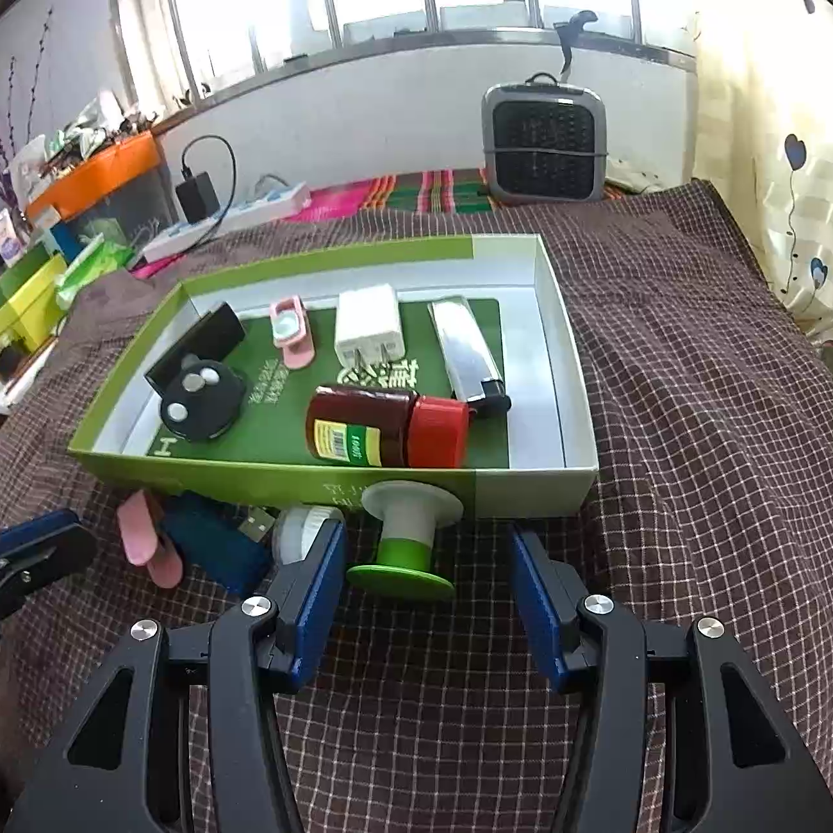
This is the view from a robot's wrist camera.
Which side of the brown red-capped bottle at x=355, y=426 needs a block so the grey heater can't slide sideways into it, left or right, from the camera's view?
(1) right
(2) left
1
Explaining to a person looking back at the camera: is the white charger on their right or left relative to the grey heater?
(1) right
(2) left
1
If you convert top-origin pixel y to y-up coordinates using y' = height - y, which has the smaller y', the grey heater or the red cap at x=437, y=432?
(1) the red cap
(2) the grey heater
1
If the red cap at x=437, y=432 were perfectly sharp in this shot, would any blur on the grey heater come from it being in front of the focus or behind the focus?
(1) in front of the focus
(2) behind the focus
2
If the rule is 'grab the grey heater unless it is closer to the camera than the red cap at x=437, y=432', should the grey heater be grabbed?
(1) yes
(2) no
1
